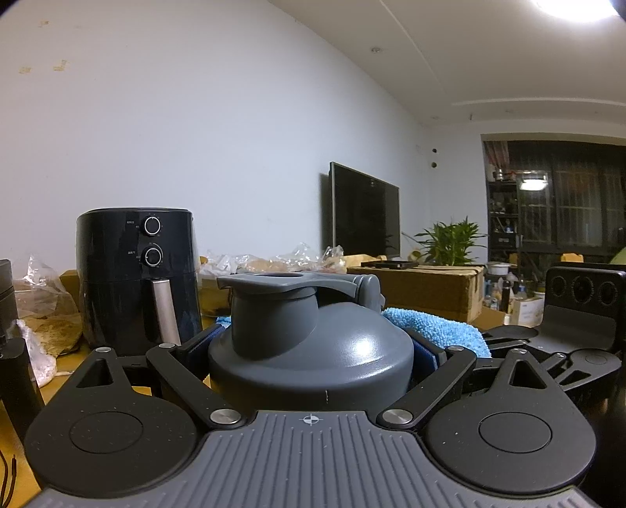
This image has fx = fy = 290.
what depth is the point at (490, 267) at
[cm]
about 238.3 centimetres
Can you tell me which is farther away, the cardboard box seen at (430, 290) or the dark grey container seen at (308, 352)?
the cardboard box
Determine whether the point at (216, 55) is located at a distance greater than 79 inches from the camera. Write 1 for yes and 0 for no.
0
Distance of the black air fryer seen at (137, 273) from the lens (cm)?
about 46.0 centimetres
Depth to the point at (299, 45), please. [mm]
about 1442 millimetres
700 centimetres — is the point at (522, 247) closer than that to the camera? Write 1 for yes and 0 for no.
1
